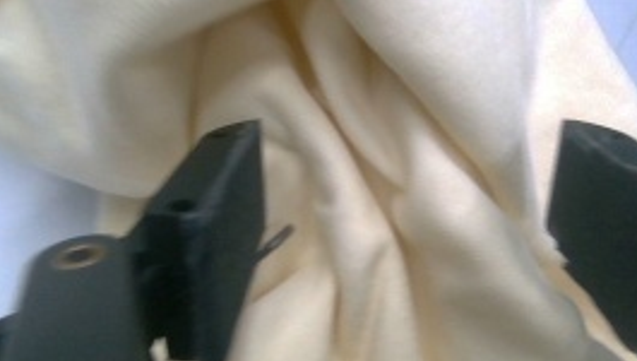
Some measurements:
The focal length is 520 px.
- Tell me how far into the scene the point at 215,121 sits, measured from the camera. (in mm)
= 106
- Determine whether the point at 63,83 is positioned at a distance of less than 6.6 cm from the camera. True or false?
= false
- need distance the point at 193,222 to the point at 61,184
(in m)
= 0.114
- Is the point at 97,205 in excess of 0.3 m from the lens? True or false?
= false
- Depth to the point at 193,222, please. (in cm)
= 7.0
